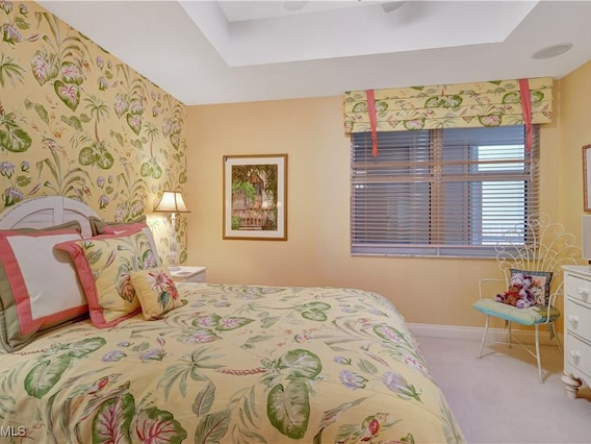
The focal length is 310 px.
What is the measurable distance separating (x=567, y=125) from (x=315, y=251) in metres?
2.57

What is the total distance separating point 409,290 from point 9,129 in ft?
11.0

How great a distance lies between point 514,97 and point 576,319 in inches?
78.5

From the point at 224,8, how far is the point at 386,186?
2.19m

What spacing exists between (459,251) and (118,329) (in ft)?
9.96

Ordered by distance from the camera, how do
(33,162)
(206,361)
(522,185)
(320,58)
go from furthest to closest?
(522,185) > (320,58) > (33,162) > (206,361)

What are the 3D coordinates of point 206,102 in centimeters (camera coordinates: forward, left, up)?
(342, 101, 135)

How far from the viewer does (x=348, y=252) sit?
326 centimetres

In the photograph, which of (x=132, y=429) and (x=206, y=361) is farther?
(x=206, y=361)

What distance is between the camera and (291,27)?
8.30 ft

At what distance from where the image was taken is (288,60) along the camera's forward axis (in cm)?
253

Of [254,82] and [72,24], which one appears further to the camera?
[254,82]

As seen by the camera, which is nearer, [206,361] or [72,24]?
[206,361]

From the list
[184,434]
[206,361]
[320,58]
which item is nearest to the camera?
[184,434]

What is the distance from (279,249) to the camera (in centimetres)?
336

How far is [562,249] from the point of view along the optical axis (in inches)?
113

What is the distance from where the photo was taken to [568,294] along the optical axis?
2161mm

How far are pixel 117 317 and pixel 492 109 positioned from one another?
3464 millimetres

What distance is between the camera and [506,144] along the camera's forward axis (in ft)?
9.98

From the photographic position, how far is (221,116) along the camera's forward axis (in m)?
3.44

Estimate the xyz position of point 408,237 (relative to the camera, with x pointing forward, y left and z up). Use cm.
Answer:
(320, -117, -16)

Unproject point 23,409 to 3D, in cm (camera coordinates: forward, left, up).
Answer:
(98, 90, -62)

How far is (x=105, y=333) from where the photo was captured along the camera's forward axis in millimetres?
1348
